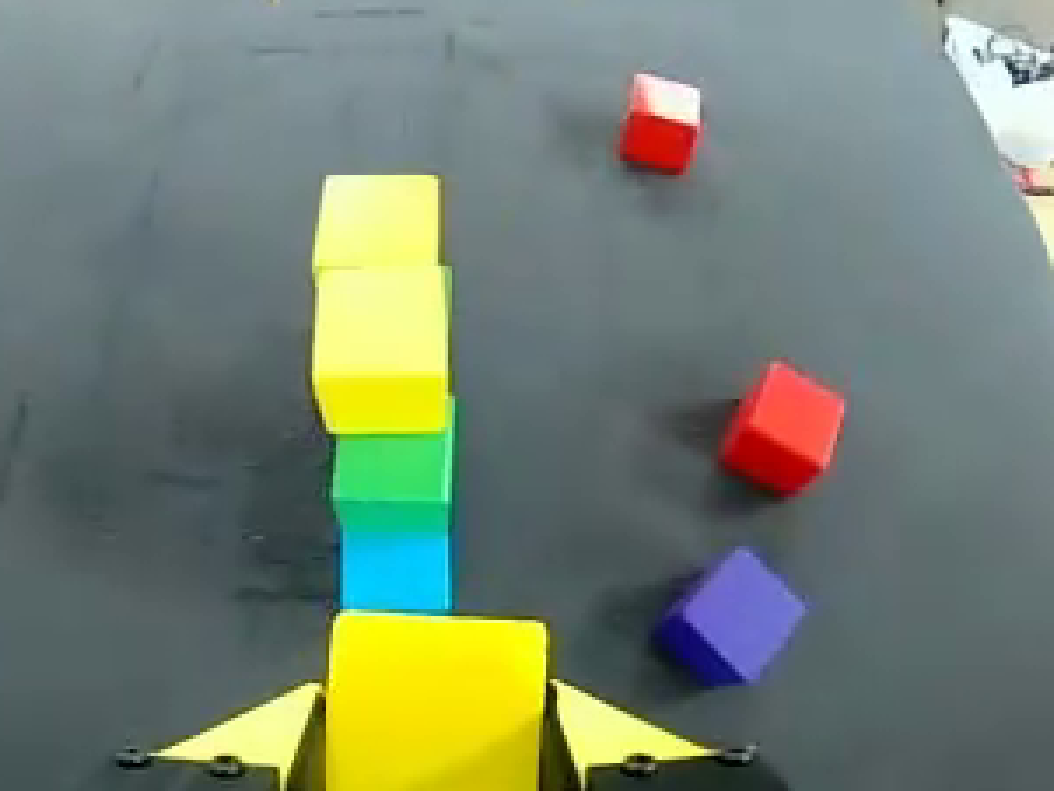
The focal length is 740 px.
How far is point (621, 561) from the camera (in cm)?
23.5
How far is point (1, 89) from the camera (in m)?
0.35
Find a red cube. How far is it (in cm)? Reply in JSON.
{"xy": [782, 442], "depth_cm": 22.1}
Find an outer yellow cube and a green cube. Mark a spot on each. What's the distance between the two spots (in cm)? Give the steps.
Outer yellow cube: at (376, 222), depth ≈ 18.3 cm
Green cube: at (390, 477), depth ≈ 18.3 cm
Difference in the image plane ≈ 6.5 cm
Depth difference = 18.3 - 18.3 = 0.0 cm
Straight-line distance = √(difference in the image plane² + depth difference²) = √(6.5² + 0.0²) = 6.5 cm
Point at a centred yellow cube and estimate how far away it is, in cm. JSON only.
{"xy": [432, 694], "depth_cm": 10.2}
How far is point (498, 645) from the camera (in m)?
0.11
